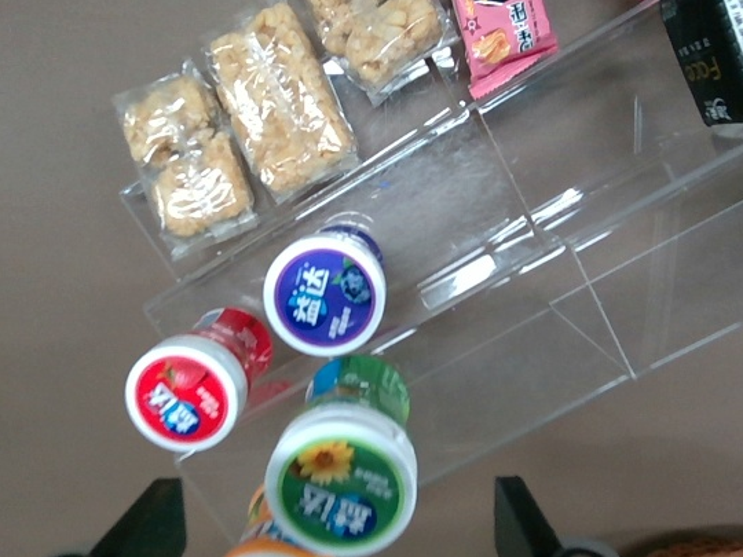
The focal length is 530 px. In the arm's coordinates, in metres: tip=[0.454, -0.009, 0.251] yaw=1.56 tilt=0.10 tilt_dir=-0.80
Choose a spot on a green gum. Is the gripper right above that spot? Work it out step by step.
Green gum: pixel (341, 480)
Going straight down, the gripper lands at: (356, 434)
Error right in the picture ≈ -0.005 m
Error up in the picture ≈ -0.017 m
Picture right, in the arm's axes = (cos(yaw), sin(yaw)) = (cos(1.56), sin(1.56)) = (0.011, 1.000)
Picture up, in the arm's axes = (-sin(yaw), cos(yaw)) = (-1.000, 0.011)
Move = error right × picture right + error up × picture up = -0.005 × (0.011, 1.000) + (-0.017) × (-1.000, 0.011) = (0.017, -0.005) m
New position = tip + move = (0.454, -0.009) + (0.017, -0.005) = (0.471, -0.014) m
Length of the move = √(0.017² + (-0.005)²) = 0.018 m
Lined up (within 0.02 m)? 0.018 < 0.02, so yes
